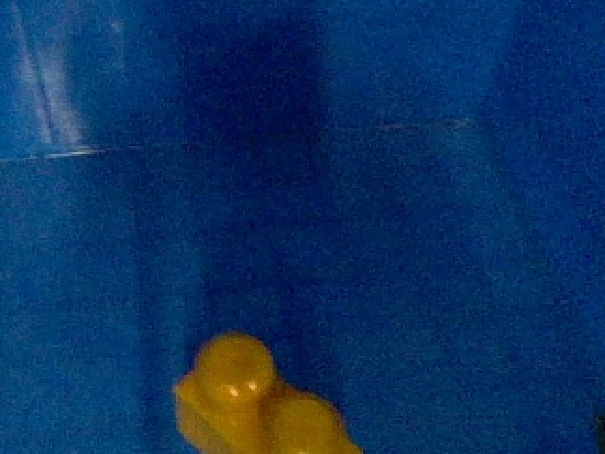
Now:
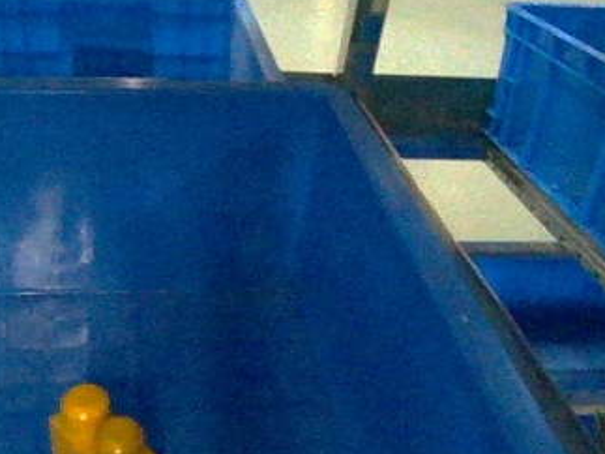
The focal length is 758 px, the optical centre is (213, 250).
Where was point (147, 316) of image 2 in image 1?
[274, 174]
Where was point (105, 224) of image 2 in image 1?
[206, 37]
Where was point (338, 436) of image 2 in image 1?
out of view
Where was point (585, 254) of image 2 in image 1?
out of view
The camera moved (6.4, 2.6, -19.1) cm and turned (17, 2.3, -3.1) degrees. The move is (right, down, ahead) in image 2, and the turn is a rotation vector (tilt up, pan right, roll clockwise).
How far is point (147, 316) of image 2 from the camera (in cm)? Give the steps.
In image 1: (274, 174)
Lens distortion: small
Corrected for the turn = (274, 174) rotated by (-17, -2.3, 3.1) degrees = (242, 404)
Shift in x = 242 - 147 = 95 px
Pixels from centre = 242 - 213 = 29 px
Depth = (focal length · move right - pixels from centre · move ahead) / shift = (758 · 6.4 - 29 · (-19.1)) / 95 = (4851.2 - (-553.9)) / 95 = 5405.1 / 95 = 56.9 cm
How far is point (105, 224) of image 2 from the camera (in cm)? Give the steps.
In image 1: (206, 37)
Lens distortion: small
Corrected for the turn = (206, 37) rotated by (-17, -2.3, 3.1) degrees = (181, 266)
Shift in x = 181 - 105 = 76 px
Pixels from centre = 181 - 213 = -32 px
Depth = (focal length · move right - pixels from centre · move ahead) / shift = (758 · 6.4 - (-32) · (-19.1)) / 76 = (4851.2 - 611.2) / 76 = 4240 / 76 = 55.8 cm
